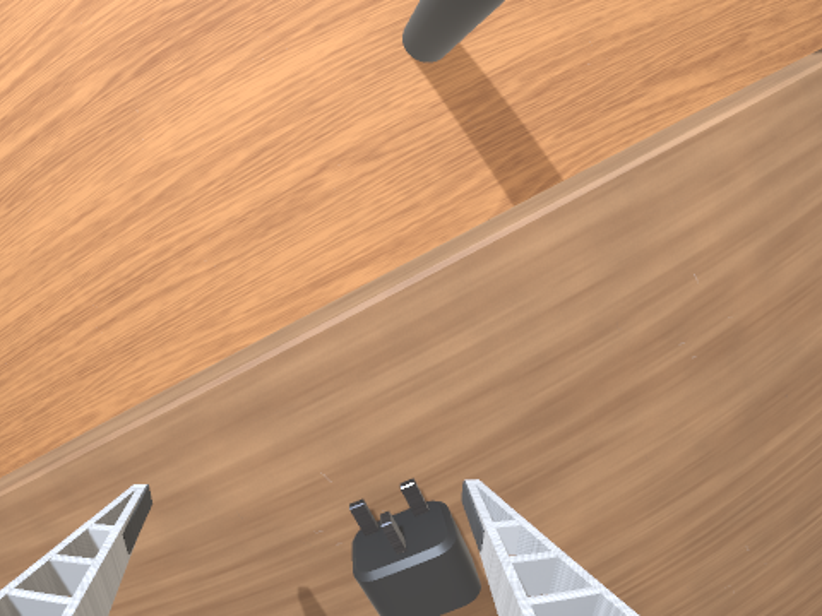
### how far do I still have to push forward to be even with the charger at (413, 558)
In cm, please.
2.7 centimetres

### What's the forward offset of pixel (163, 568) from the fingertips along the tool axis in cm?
6.0 centimetres

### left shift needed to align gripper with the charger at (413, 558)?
No

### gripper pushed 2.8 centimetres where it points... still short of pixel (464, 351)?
Yes

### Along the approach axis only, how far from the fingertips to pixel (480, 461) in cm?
6.1 centimetres

